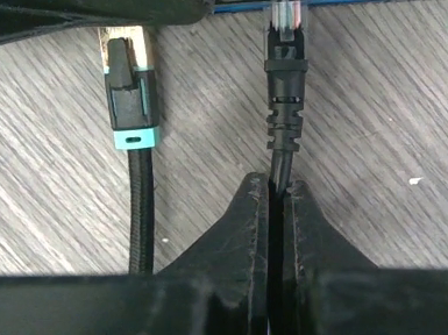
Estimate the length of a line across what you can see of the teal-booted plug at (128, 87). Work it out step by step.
Physical size ~ 1.3 cm
Edges: (106, 90), (156, 84)
Size in pixels = sqrt((156 - 106)**2 + (90 - 84)**2) = 50 px
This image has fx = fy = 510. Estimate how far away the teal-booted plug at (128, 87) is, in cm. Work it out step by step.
Distance = focal length * physical size / size in pixels = 510 * 1.3 / 50 = 13.3 cm
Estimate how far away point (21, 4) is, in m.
0.10
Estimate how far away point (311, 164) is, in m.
0.15
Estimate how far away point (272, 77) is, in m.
0.13
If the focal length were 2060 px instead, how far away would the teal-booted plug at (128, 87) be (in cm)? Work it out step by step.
Distance = focal length * physical size / size in pixels = 2060 * 1.3 / 50 = 53.6 cm
